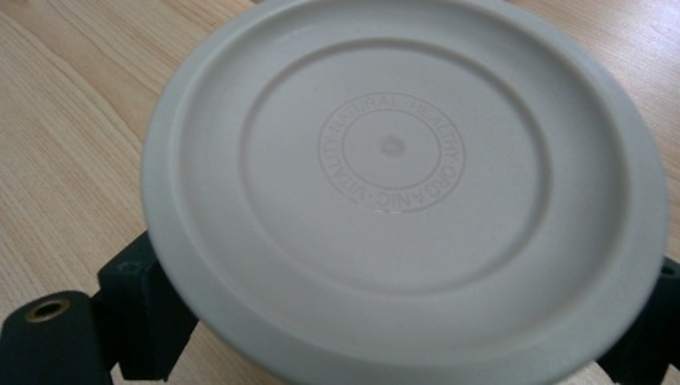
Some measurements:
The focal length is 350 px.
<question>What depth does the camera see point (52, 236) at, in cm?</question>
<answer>13.8 centimetres.</answer>
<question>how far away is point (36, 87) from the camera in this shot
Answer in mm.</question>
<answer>178 millimetres.</answer>
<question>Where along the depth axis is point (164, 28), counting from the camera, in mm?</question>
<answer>201 millimetres.</answer>
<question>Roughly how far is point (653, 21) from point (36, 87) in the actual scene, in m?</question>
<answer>0.345 metres.</answer>
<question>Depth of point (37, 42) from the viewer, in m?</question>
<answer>0.195 metres.</answer>
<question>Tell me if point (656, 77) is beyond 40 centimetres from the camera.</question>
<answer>No.</answer>
